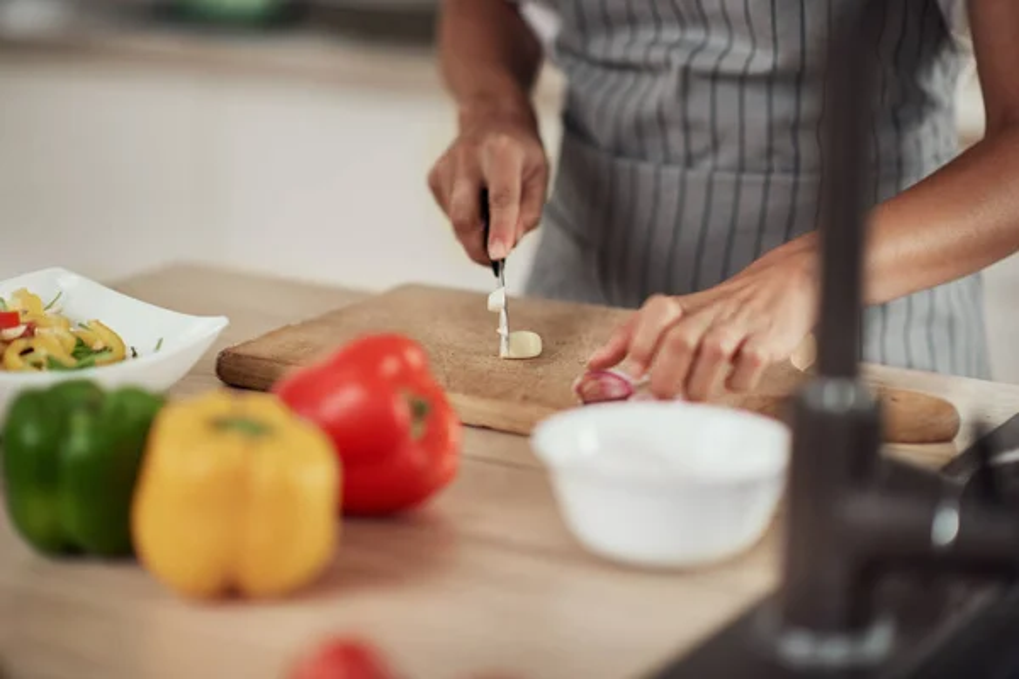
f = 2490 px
Operator: How long is it, the wooden cutting board?
Robot: About 1.4 ft.
Operator: Which object lies further away from the lens, the wooden cutting board or the white ceramic bowl at x=664, y=479?
Robot: The wooden cutting board.
Operator: Would you say the yellow bell pepper at x=235, y=498 is wider than 0.61 ft? Reply YES or NO.
Robot: NO.
Operator: Estimate the physical length of the white ceramic bowl at x=664, y=479 from the picture.
Robot: About 0.4 ft.
Operator: Which object has the greater depth, the red bell pepper at x=381, y=421 or the knife?
Robot: The knife.
Operator: Estimate, in the real 3D scene, the distance from the knife at x=498, y=277 to the white ceramic bowl at x=664, y=479.
Robot: About 1.5 ft.
Operator: How much is the distance from the wooden cutting board at x=517, y=382 to the yellow bell pepper at x=235, y=498?
Robot: About 1.2 ft.
